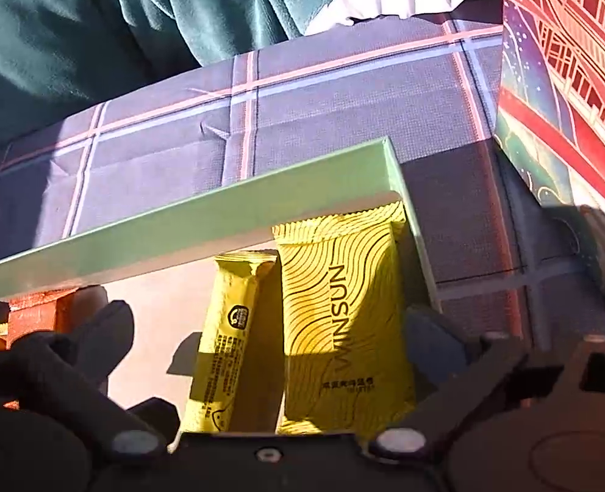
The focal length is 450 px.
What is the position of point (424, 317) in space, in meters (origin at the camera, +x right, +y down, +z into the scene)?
(0.033, 0.020, 0.120)

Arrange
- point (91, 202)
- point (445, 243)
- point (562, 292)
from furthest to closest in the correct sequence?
point (91, 202) > point (445, 243) > point (562, 292)

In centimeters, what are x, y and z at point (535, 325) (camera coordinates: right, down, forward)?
(11.3, 4.0, 19.8)

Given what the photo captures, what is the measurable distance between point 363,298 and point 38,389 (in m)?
0.16

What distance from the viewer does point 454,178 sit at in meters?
0.24

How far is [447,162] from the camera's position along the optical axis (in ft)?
0.82

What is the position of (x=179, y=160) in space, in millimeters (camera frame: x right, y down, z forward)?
(-90, -62, 321)

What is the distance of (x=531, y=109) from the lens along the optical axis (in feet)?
0.59

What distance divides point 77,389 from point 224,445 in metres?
0.03

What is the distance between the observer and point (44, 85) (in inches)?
15.92

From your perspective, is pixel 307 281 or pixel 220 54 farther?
pixel 220 54

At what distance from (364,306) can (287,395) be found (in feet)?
0.18

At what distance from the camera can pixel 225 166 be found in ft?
1.00

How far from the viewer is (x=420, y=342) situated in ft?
0.40

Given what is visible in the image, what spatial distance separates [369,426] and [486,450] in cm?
13.7

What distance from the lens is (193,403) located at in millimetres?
212

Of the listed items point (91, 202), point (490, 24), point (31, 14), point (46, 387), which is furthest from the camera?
point (31, 14)

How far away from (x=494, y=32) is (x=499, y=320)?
0.20m

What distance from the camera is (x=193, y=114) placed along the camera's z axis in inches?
13.24

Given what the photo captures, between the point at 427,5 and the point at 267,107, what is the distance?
13.3 centimetres

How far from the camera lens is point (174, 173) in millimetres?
318

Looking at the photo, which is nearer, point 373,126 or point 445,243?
point 445,243

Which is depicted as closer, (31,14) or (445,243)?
(445,243)
